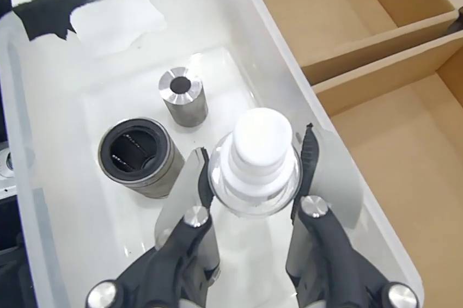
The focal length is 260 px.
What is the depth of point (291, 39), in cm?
30.9
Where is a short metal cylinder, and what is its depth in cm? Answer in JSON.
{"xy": [182, 93], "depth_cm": 22.5}
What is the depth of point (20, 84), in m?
0.178
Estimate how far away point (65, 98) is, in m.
0.260
